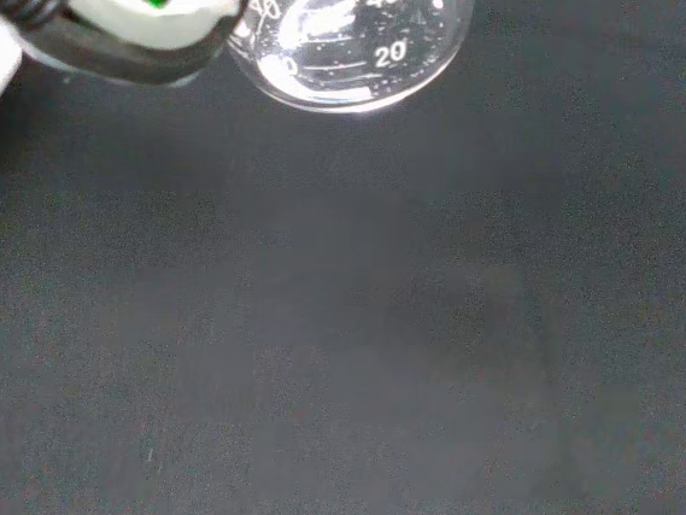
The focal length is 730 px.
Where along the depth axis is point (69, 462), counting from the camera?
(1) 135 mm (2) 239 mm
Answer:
(2) 239 mm
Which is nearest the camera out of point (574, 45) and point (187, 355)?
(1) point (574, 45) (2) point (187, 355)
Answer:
(2) point (187, 355)
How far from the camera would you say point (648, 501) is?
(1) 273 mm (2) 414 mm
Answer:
(1) 273 mm
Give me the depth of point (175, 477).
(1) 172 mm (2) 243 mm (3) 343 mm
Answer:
(2) 243 mm
